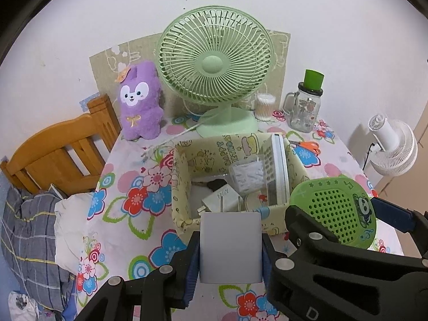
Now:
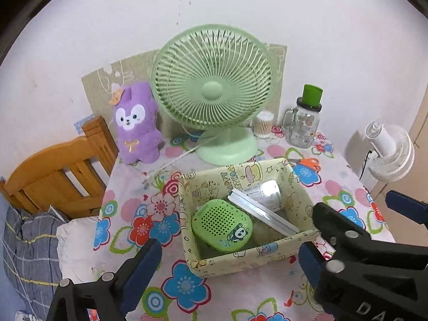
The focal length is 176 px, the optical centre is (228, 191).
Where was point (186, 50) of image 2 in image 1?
[189, 28]
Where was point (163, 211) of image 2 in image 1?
[159, 182]
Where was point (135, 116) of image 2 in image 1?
[138, 93]
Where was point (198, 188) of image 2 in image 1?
[194, 157]
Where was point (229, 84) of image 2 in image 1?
[229, 58]
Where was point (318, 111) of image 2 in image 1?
[319, 95]
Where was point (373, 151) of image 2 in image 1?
[375, 143]
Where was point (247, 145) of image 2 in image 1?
[247, 125]
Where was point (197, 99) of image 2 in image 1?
[198, 73]
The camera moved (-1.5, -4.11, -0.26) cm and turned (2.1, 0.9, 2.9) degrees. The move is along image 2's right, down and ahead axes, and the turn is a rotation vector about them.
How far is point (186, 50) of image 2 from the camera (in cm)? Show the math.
Same point in image 1: (189, 28)
Lens distortion: too large to triangulate
Estimated depth ≈ 19.2 cm
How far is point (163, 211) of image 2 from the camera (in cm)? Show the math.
Same point in image 1: (159, 182)
Lens distortion: too large to triangulate
Estimated depth ≈ 35.5 cm
